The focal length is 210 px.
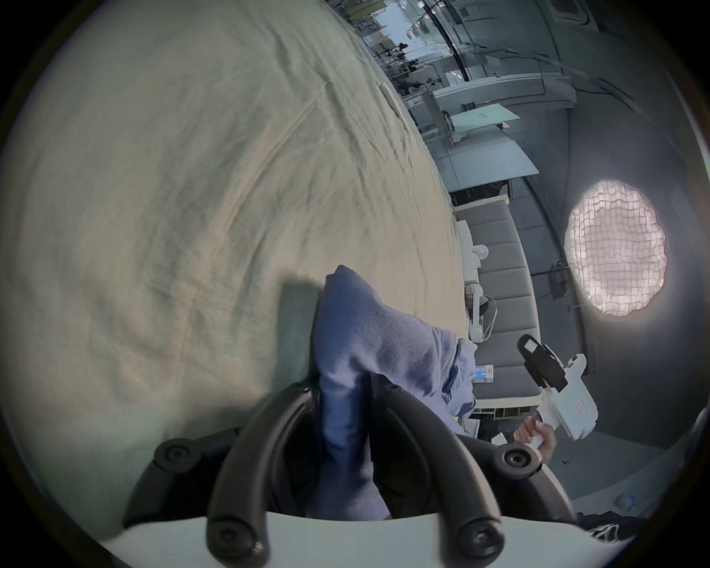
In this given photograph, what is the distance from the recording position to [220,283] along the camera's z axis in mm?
68

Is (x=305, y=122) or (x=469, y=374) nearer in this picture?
(x=305, y=122)

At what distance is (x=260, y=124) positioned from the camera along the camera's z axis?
0.284ft

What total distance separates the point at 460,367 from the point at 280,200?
332 millimetres

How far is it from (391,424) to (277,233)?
0.316ft

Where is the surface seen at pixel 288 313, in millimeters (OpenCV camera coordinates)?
(-31, 13, 93)

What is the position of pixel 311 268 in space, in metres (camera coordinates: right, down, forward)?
(-0.023, -0.009, 0.111)

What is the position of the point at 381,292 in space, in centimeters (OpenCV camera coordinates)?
(2.2, 0.6, 17.4)

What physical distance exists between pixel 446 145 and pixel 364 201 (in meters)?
4.358

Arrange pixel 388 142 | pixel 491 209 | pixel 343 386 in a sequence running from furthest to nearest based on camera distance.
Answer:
pixel 491 209 > pixel 388 142 > pixel 343 386

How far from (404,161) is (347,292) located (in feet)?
1.132

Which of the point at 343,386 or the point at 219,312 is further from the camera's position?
the point at 343,386

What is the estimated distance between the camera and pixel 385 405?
76 millimetres

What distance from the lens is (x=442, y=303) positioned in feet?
1.301

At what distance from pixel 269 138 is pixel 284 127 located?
1.9 centimetres

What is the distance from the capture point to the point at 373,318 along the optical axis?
0.109 meters

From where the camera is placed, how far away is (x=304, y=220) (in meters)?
0.111

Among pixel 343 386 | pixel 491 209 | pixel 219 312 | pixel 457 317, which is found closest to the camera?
pixel 219 312

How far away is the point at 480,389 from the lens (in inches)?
30.69

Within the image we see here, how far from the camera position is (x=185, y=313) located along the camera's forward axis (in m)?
0.055

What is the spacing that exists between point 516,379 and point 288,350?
1.041 m

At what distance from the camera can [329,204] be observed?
13.2 centimetres

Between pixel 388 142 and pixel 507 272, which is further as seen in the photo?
pixel 507 272
